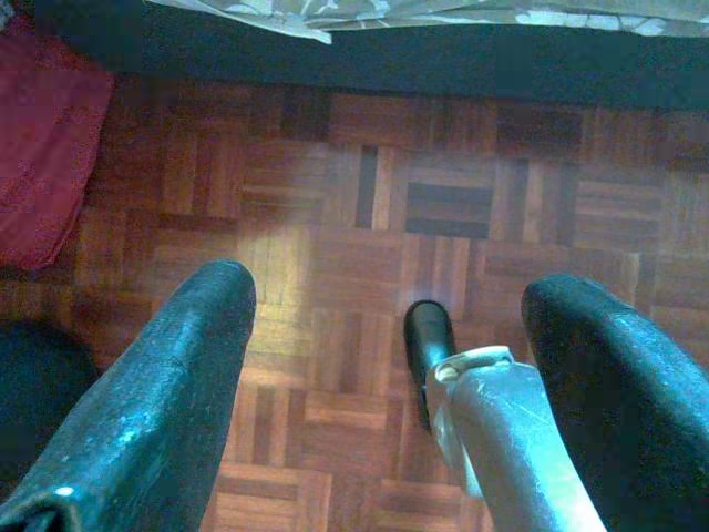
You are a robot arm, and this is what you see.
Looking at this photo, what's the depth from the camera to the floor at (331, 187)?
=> Looks like 684 millimeters.
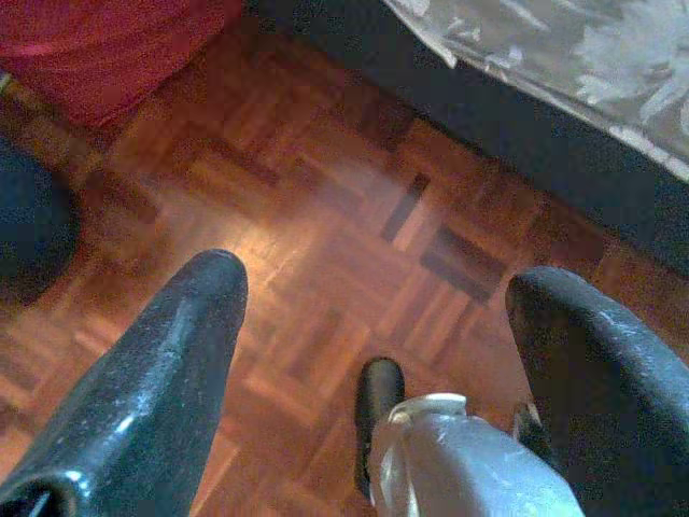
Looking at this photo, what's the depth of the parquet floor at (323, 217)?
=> Looks like 675 millimeters.
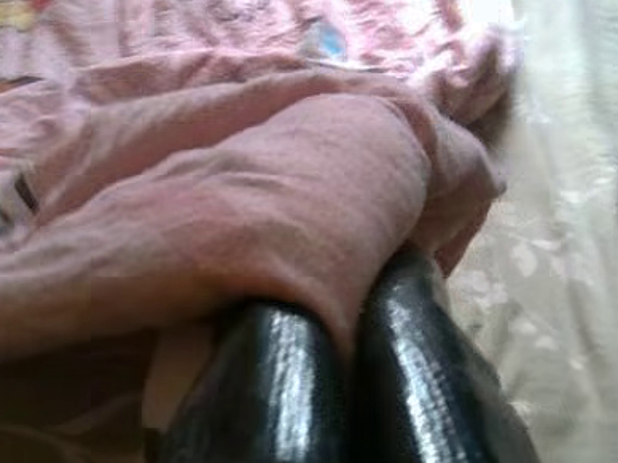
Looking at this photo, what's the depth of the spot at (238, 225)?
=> Looks like 70 millimeters.
